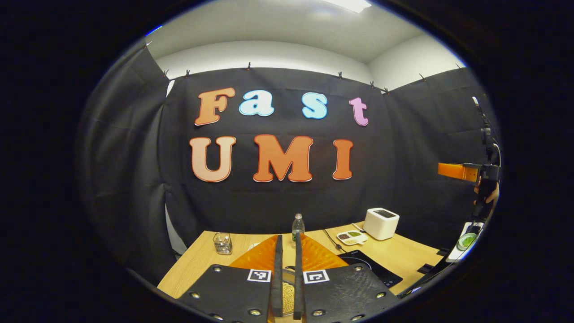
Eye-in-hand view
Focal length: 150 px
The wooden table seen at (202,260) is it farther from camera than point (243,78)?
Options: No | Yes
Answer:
No
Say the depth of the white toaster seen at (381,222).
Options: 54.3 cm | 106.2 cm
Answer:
54.3 cm
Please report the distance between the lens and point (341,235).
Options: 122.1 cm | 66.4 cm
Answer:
66.4 cm
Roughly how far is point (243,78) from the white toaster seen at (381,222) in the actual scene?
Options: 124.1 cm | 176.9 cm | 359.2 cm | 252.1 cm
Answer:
124.1 cm
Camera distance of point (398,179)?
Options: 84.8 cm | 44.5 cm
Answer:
84.8 cm
